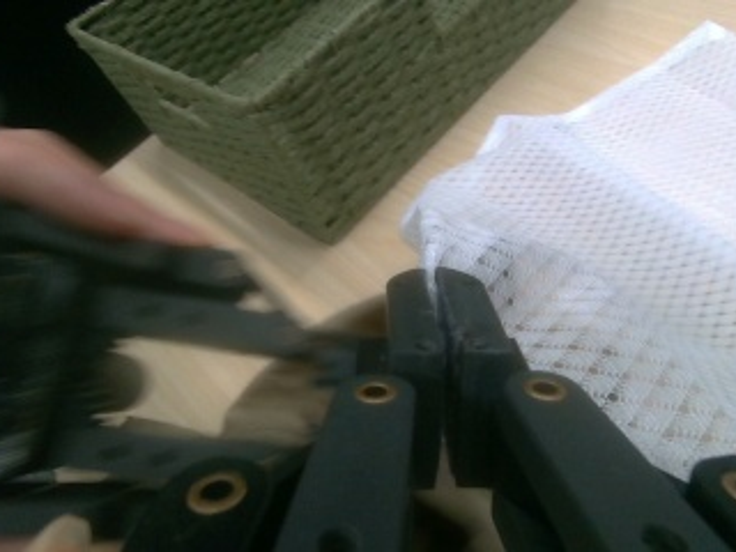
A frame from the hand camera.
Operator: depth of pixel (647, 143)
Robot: 31.7 cm
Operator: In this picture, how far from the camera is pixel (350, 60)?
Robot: 29.7 cm
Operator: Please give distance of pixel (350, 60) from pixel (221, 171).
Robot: 16.5 cm
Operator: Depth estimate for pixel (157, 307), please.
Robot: 12.4 cm
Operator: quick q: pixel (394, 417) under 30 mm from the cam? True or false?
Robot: false
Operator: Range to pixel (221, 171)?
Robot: 41.2 cm
